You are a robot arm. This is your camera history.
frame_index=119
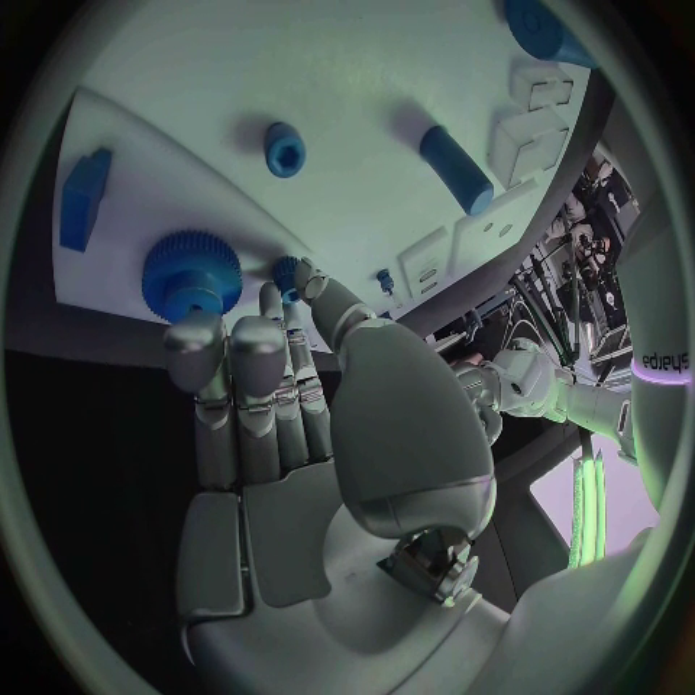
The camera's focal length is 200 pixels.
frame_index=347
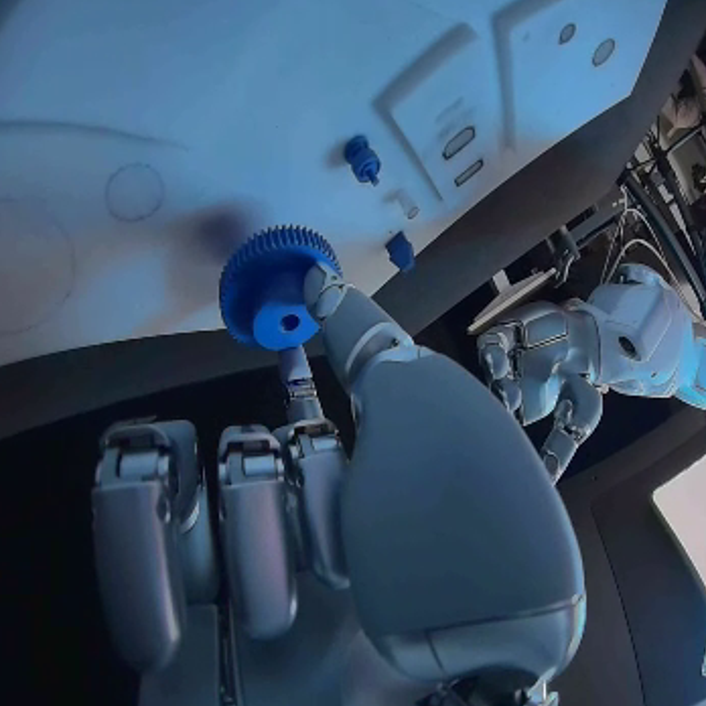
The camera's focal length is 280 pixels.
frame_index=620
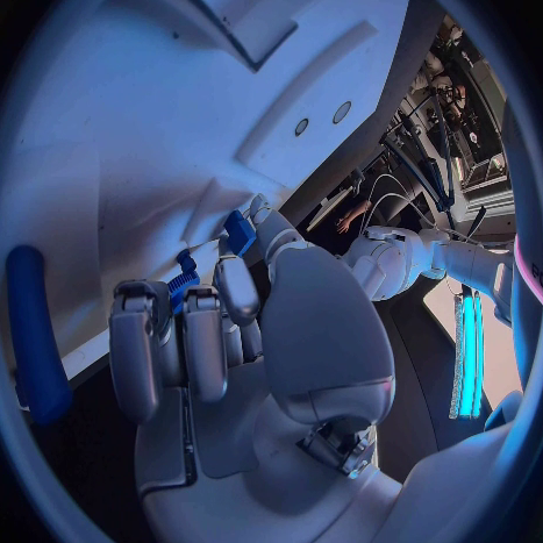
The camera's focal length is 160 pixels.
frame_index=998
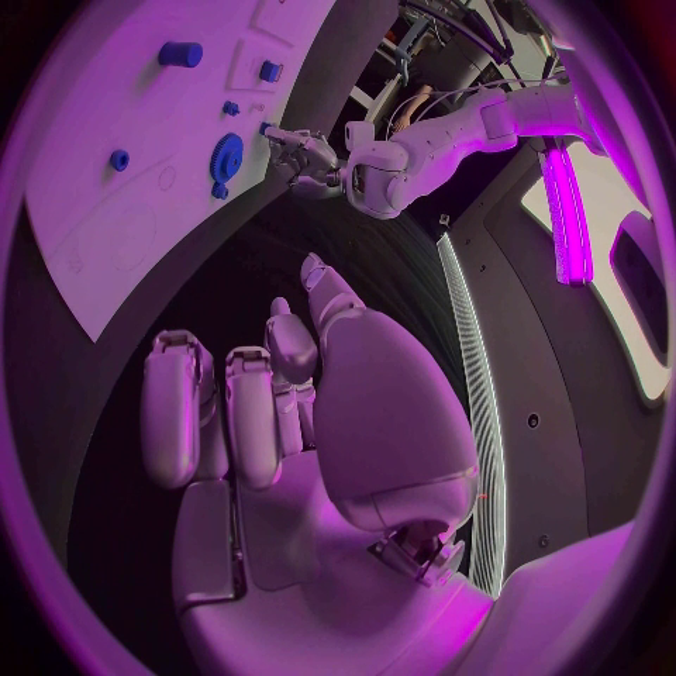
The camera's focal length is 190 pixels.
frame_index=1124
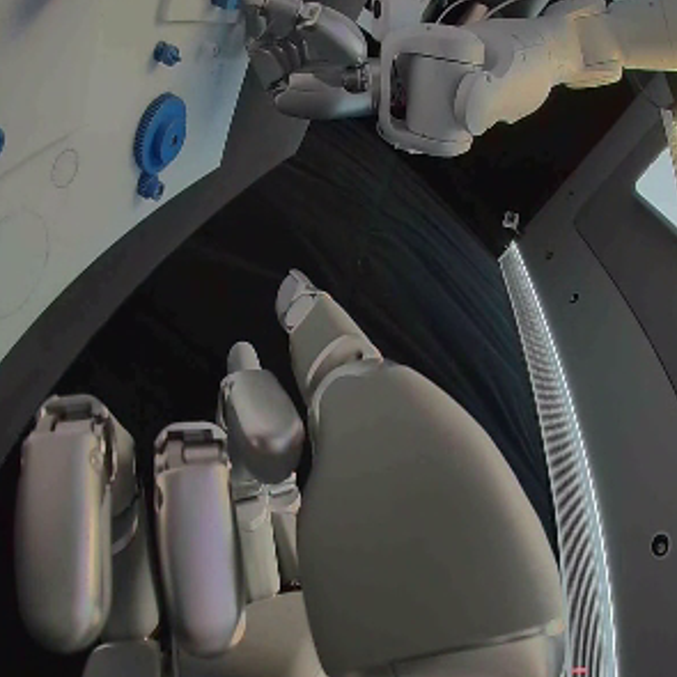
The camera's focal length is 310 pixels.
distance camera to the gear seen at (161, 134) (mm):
225
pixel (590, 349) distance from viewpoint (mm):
1549
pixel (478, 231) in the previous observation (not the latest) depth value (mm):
1953
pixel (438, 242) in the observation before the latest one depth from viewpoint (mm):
2653
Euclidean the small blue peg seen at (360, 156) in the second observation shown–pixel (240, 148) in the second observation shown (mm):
57
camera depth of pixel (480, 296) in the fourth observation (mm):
1635
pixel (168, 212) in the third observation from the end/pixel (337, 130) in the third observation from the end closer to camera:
pixel (168, 212) in the third observation from the end
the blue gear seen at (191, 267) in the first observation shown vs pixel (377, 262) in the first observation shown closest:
blue gear seen at (191, 267) in the first observation shown
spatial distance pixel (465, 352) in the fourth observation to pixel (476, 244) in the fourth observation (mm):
1292
